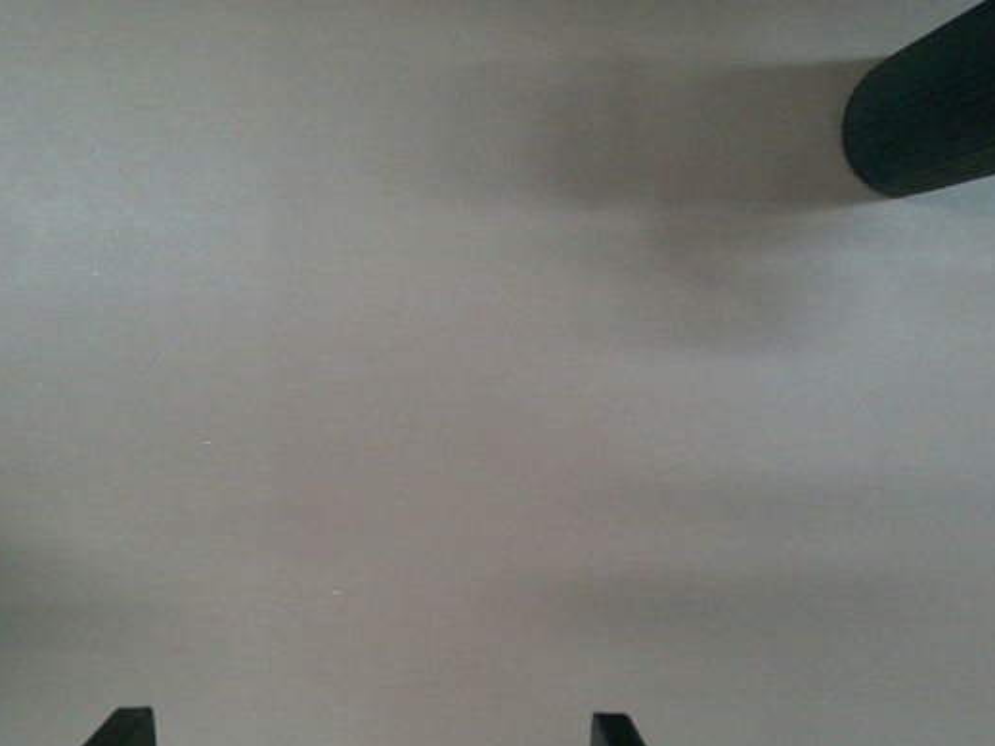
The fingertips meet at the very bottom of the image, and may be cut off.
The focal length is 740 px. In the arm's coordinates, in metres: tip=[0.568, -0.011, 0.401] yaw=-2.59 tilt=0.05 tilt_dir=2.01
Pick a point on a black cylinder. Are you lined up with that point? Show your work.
Black cylinder: pixel (942, 115)
Going straight down, the gripper lands at: (412, 455)
Gap right in the picture ~ 0.293 m
Gap up in the picture ~ 0.202 m
Picture right, in the arm's axes = (cos(yaw), sin(yaw)) = (cos(-2.59), sin(-2.59)) = (-0.852, -0.524)
Picture up, in the arm's axes = (-sin(yaw), cos(yaw)) = (0.524, -0.852)
Move = gap right * picture right + gap up * picture up = 0.293 * (-0.852, -0.524) + 0.202 * (0.524, -0.852) = (-0.144, -0.326) m
Target = tip + move = (0.568, -0.011) + (-0.144, -0.326) = (0.424, -0.337) m
Distance to move = sqrt((-0.144)**2 + (-0.326)**2) = 0.356 m
Lined up (within 0.02 m)? 0.356 >= 0.02, so no
